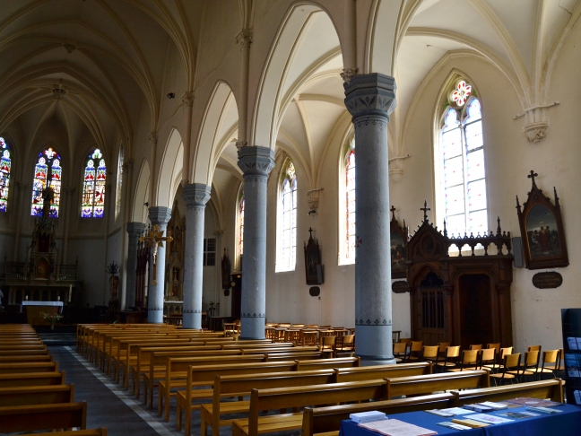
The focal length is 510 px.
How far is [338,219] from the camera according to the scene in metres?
19.9

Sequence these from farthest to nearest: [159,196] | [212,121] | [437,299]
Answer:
1. [159,196]
2. [212,121]
3. [437,299]

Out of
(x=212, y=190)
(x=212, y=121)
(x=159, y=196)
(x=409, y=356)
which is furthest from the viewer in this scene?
(x=212, y=190)

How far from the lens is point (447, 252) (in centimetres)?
1359

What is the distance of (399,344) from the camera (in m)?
11.6

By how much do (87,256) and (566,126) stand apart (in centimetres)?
2794

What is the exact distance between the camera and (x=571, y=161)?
454 inches

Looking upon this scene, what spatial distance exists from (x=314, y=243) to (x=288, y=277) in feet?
9.06

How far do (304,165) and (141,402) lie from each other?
15.0 meters

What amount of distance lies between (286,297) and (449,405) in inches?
755

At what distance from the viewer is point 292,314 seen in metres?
22.3

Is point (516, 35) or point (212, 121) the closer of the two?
point (516, 35)

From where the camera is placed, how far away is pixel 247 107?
42.4 feet

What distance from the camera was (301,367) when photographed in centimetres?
611

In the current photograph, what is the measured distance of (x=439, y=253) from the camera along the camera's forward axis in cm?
1363

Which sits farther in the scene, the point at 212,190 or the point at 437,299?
the point at 212,190

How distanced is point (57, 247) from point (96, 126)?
783 centimetres

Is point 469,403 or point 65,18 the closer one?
point 469,403

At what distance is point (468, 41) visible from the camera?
13429 millimetres

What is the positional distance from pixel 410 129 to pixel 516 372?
8.84 meters

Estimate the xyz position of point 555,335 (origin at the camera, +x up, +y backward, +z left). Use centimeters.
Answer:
(-266, -1158, -598)

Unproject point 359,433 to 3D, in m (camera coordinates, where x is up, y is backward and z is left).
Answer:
(-1.25, -2.99, -0.40)

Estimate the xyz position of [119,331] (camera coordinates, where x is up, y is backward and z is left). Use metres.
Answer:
(-2.58, -11.69, 3.88)
